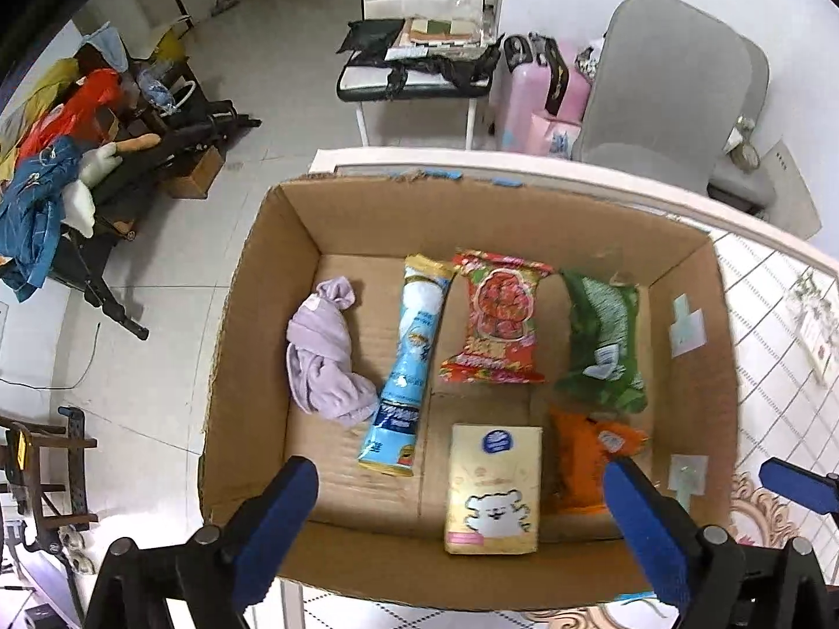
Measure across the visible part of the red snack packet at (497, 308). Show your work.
True span ≈ 10.2 cm
Opposite edges: (491, 381), (502, 256)
Span in the image = √((502 - 491)² + (381 - 256)²) = 125 px
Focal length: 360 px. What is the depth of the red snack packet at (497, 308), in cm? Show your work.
Distance = focal length · true span / span in the image = 360 · 10.2 / 125 = 29.4 cm
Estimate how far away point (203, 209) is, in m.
1.125
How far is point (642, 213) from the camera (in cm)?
21.5
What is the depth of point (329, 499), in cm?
25.9
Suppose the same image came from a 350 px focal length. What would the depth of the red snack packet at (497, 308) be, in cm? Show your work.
Distance = focal length · true span / span in the image = 350 · 10.2 / 125 = 28.6 cm
